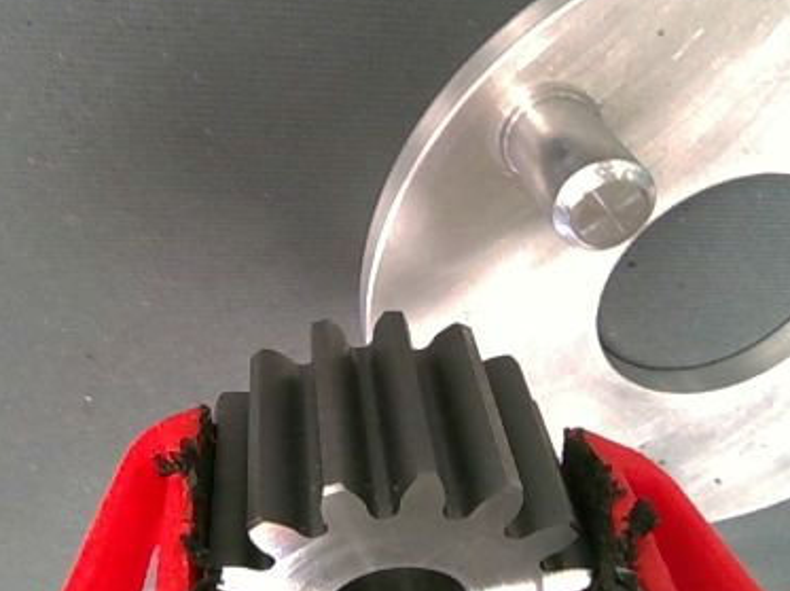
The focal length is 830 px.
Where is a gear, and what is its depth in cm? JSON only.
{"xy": [395, 547], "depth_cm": 8.0}
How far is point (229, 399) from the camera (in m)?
0.095
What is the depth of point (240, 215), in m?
0.138
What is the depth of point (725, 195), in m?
0.146
